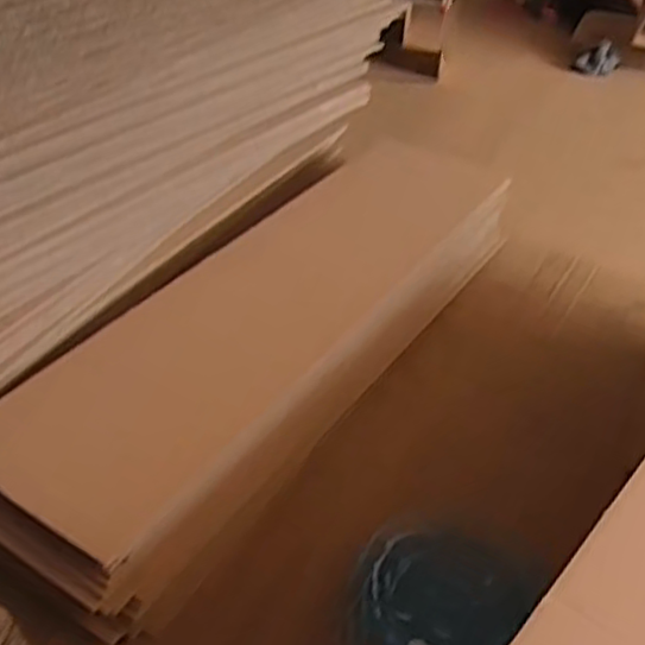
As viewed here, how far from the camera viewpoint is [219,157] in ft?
4.027

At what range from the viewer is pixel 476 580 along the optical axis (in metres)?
0.912

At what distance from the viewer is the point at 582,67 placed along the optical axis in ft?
6.737

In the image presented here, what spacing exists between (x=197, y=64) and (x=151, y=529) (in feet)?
2.021

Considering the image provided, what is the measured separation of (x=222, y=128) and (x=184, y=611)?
0.698m

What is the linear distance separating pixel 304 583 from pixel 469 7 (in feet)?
6.152

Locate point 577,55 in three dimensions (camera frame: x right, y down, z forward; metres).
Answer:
(0.661, -0.692, 2.079)

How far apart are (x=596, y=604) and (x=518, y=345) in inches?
27.19

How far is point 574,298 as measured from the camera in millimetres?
1336

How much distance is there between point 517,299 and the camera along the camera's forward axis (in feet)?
4.326

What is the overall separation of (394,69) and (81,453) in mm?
1368

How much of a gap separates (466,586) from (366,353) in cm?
35.5

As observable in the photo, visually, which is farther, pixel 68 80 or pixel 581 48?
pixel 581 48

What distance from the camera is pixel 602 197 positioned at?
5.588 ft

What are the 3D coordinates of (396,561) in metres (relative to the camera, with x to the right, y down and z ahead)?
(0.084, 0.274, 0.905)

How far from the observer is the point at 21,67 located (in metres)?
0.813

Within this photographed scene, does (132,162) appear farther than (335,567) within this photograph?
Yes

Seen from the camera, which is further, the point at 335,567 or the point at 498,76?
the point at 498,76

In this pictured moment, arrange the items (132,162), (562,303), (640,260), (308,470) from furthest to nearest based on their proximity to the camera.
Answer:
(640,260) > (562,303) > (132,162) > (308,470)

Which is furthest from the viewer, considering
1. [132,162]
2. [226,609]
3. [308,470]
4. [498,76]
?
[498,76]

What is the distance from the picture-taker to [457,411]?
1.102 m

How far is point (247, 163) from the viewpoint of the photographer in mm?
1289

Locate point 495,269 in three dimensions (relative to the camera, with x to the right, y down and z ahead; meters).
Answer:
(0.298, -0.092, 1.372)
